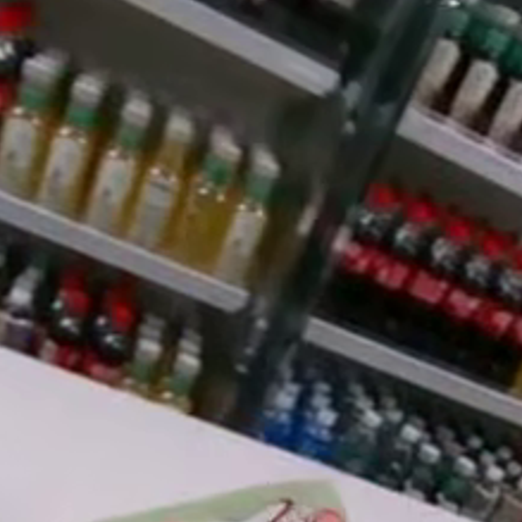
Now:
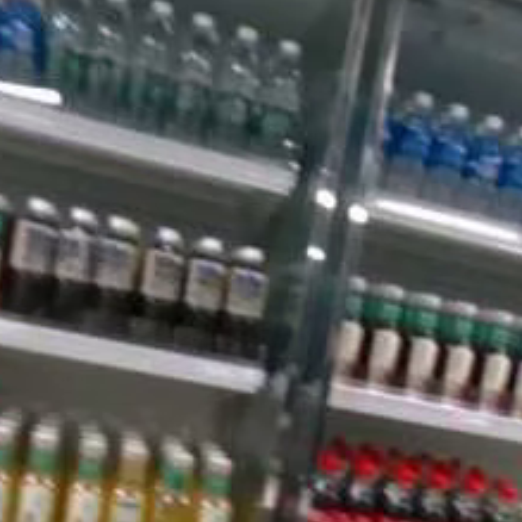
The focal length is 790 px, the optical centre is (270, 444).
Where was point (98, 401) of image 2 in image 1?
[151, 62]
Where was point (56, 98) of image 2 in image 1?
out of view
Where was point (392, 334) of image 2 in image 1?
[490, 69]
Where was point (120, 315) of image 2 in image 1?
out of view
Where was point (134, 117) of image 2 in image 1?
out of view
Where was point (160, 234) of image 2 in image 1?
out of view
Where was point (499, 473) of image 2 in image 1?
out of view
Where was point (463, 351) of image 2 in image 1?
out of view
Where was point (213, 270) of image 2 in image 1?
out of view
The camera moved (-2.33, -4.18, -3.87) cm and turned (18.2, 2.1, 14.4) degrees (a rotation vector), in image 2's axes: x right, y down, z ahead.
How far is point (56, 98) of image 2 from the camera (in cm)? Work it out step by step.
Same point in image 1: out of view, so can't triangulate
Estimated depth ≈ 122.9 cm
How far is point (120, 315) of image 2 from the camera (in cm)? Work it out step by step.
Same point in image 1: out of view, so can't triangulate
Estimated depth ≈ 130.3 cm
